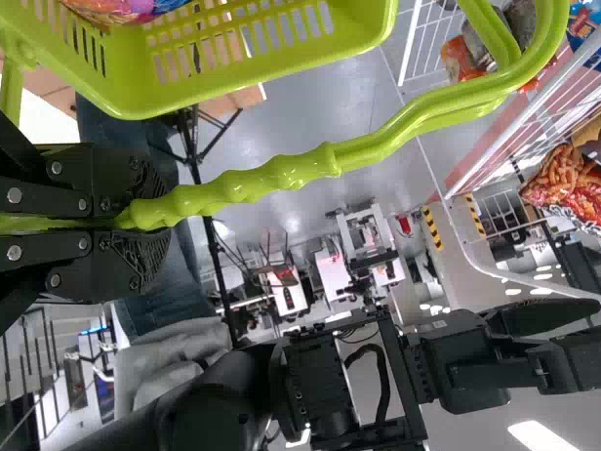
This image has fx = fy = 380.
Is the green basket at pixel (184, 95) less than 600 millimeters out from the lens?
yes

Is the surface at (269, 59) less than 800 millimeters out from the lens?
yes

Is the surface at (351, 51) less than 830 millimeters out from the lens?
yes

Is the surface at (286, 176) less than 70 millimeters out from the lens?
no

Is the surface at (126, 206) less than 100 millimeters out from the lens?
no

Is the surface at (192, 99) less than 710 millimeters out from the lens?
yes

